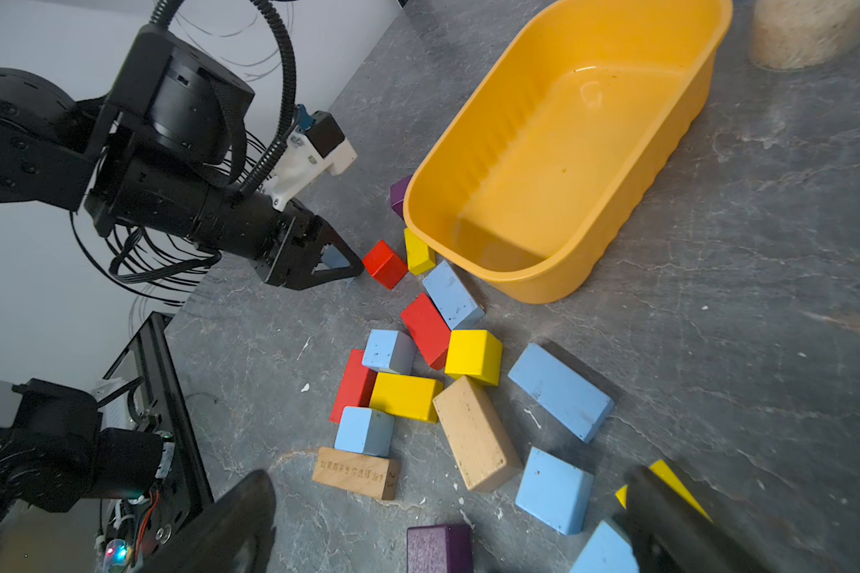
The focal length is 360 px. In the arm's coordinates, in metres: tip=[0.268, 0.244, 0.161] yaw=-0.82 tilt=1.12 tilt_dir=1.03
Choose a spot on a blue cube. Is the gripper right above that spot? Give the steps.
Blue cube: pixel (554, 483)
Spot straight below the gripper: (564, 509)
Error right in the image ≈ -0.004 m
Error up in the image ≈ 0.010 m
Image right, in the arm's axes = (cos(yaw), sin(yaw)) = (cos(-0.82), sin(-0.82)) = (0.682, -0.731)
Image up, in the arm's axes = (-sin(yaw), cos(yaw)) = (0.731, 0.682)
Move = error right * image right + error up * image up = -0.004 * (0.682, -0.731) + 0.010 * (0.731, 0.682) = (0.005, 0.010) m
Target = tip + move = (0.268, 0.244) + (0.005, 0.010) = (0.273, 0.254) m
Distance to move = sqrt(0.005^2 + 0.010^2) = 0.011 m
Lined up (within 0.02 m)? 0.011 < 0.02, so yes
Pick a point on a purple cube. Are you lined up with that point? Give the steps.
Purple cube: pixel (439, 546)
Spot straight below the gripper: (564, 509)
Error right in the image ≈ -0.074 m
Error up in the image ≈ -0.017 m
Image right, in the arm's axes = (cos(yaw), sin(yaw)) = (cos(-0.82), sin(-0.82)) = (0.682, -0.731)
Image up, in the arm's axes = (-sin(yaw), cos(yaw)) = (0.731, 0.682)
Move = error right * image right + error up * image up = -0.074 * (0.682, -0.731) + (-0.017) * (0.731, 0.682) = (-0.063, 0.042) m
Target = tip + move = (0.268, 0.244) + (-0.063, 0.042) = (0.205, 0.286) m
Distance to move = sqrt((-0.063)^2 + 0.042^2) = 0.076 m
Lined up (within 0.02 m)? 0.076 >= 0.02, so no
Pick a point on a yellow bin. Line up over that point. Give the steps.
Yellow bin: pixel (540, 169)
Spot straight below the gripper: (564, 509)
Error right in the image ≈ 0.014 m (measured in the arm's xy plane; from this camera angle, the point appears left of the landing spot)
Error up in the image ≈ 0.247 m
Image right, in the arm's axes = (cos(yaw), sin(yaw)) = (cos(-0.82), sin(-0.82)) = (0.682, -0.731)
Image up, in the arm's axes = (-sin(yaw), cos(yaw)) = (0.731, 0.682)
Move = error right * image right + error up * image up = 0.014 * (0.682, -0.731) + 0.247 * (0.731, 0.682) = (0.190, 0.158) m
Target = tip + move = (0.268, 0.244) + (0.190, 0.158) = (0.458, 0.402) m
Distance to move = sqrt(0.190^2 + 0.158^2) = 0.247 m
Lined up before moving (within 0.02 m)? 0.247 >= 0.02, so no
